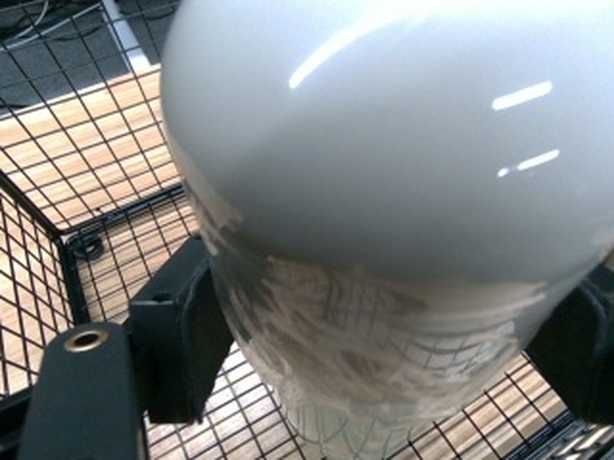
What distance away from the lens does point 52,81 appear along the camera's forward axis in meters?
1.34

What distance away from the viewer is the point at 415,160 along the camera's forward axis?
2.9 cm

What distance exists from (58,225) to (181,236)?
7.5 centimetres

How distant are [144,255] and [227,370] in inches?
3.24

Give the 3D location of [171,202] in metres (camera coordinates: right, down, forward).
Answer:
(-0.078, -0.016, 0.247)

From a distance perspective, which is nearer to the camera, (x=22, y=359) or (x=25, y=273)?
(x=22, y=359)

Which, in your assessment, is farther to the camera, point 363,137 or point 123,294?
point 123,294

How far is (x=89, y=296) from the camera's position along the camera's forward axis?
215mm

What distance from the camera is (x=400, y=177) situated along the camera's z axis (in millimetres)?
30

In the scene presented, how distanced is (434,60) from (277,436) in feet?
0.57

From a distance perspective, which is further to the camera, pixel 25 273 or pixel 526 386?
pixel 25 273

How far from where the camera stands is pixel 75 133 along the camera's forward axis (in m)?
0.29

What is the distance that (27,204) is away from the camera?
205mm

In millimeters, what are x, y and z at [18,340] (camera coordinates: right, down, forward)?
(-138, 53, 206)

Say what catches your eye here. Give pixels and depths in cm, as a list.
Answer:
- white-capped jar (421, 192): 3.0 cm

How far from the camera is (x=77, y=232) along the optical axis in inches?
9.12

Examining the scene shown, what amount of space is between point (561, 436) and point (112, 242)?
23.5 centimetres

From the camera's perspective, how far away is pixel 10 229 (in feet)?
0.80
